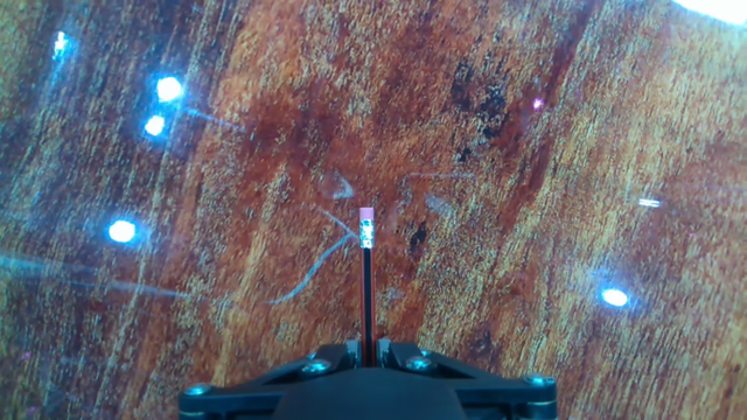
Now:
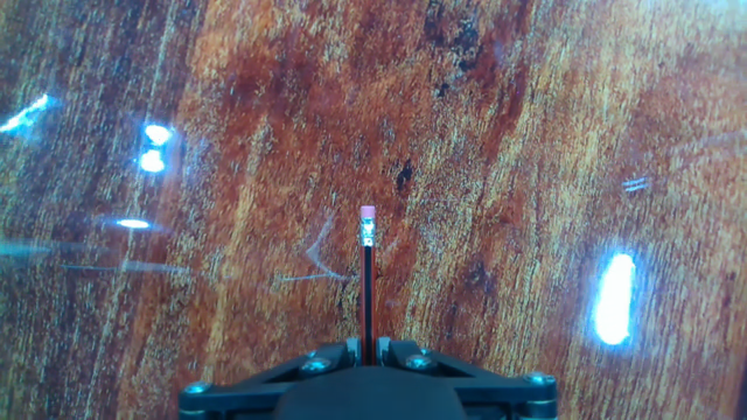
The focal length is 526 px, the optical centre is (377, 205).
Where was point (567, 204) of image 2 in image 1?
[580, 282]
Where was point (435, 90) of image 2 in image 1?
[457, 154]
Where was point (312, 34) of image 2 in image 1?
[337, 86]
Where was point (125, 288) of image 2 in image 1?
[132, 324]
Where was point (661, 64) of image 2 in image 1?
[689, 150]
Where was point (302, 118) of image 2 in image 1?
[321, 170]
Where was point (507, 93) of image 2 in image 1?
[529, 165]
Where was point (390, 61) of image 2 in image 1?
[414, 121]
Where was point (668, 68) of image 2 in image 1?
[695, 154]
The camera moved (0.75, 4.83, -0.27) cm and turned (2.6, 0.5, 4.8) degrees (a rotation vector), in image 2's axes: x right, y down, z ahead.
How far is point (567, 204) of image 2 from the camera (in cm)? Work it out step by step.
In image 1: (580, 282)
Lens distortion: small
Without the rotation = (580, 282) rotated by (-2.6, -0.5, -4.8) degrees = (583, 289)
Shift in y = 289 - 204 = 85 px
Pixels from centre = 289 - 205 = 84 px
Depth = (focal length * move down - pixels from centre * move ahead) / shift = (526 * 4.83 - 84 * (-0.27)) / 85 = (2540.58 - (-22.68)) / 85 = 2563.26 / 85 = 30.2 cm
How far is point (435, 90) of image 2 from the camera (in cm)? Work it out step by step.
In image 1: (457, 154)
Lens distortion: small
Without the rotation = (457, 154) rotated by (-2.6, -0.5, -4.8) degrees = (449, 172)
Shift in y = 172 - 90 = 82 px
Pixels from centre = 172 - 205 = -33 px
Depth = (focal length * move down - pixels from centre * move ahead) / shift = (526 * 4.83 - (-33) * (-0.27)) / 82 = (2540.58 - 8.91) / 82 = 2531.67 / 82 = 30.9 cm
